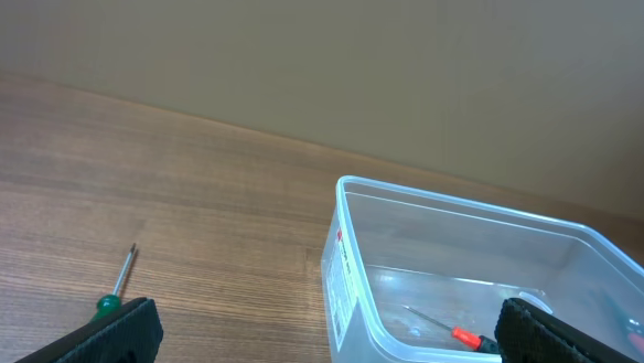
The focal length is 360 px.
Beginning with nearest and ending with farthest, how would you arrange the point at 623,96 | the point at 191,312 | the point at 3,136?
the point at 191,312, the point at 3,136, the point at 623,96

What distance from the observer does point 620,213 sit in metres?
0.772

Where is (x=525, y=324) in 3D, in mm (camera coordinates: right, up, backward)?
(47, -33, -81)

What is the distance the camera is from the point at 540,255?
40.2cm

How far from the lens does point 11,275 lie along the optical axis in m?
0.264

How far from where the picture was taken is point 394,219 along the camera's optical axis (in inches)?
14.14

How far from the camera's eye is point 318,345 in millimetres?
282

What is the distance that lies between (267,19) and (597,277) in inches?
20.78

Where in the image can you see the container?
(344, 278)

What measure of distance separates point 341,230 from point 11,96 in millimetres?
488

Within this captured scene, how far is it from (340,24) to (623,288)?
0.477m

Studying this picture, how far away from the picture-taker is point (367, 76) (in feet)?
1.894

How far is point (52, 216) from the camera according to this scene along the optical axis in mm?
321

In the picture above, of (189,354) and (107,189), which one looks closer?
(189,354)

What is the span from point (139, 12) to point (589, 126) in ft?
2.566

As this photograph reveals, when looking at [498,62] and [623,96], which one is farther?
[623,96]

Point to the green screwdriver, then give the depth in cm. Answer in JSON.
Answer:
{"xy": [116, 289], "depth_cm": 27.7}

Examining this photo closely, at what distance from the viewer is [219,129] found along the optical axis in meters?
0.569

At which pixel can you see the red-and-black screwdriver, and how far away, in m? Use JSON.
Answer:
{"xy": [469, 339], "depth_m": 0.325}

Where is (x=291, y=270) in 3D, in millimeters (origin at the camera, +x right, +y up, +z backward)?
(-29, -87, -346)
